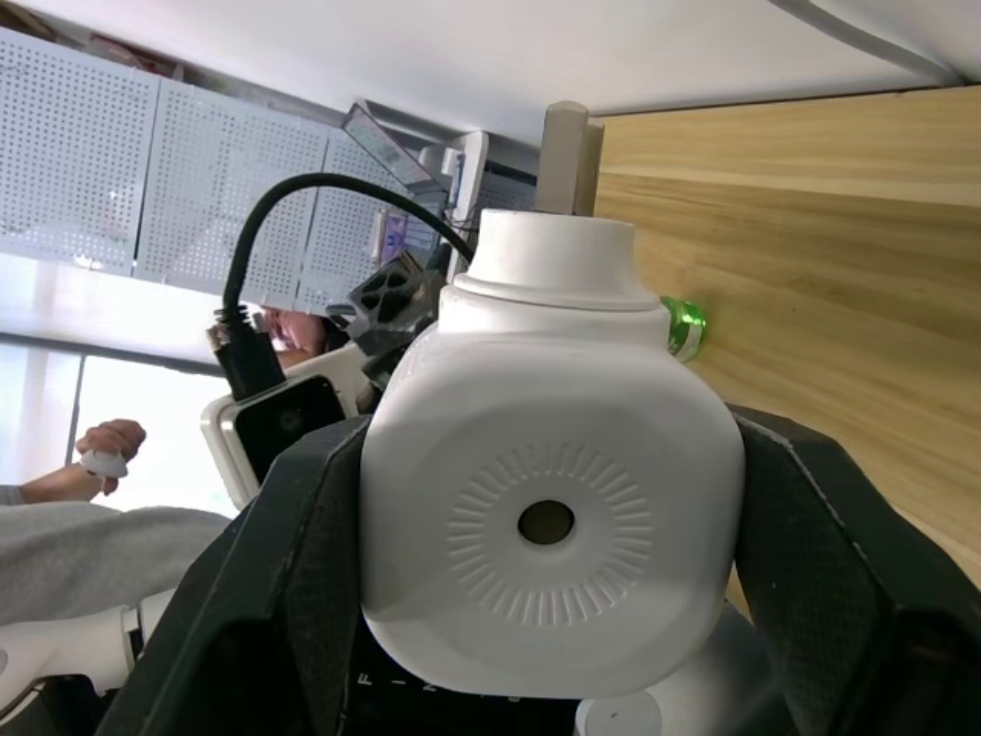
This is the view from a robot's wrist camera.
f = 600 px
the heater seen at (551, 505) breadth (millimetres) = 54
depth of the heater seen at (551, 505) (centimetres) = 8.8
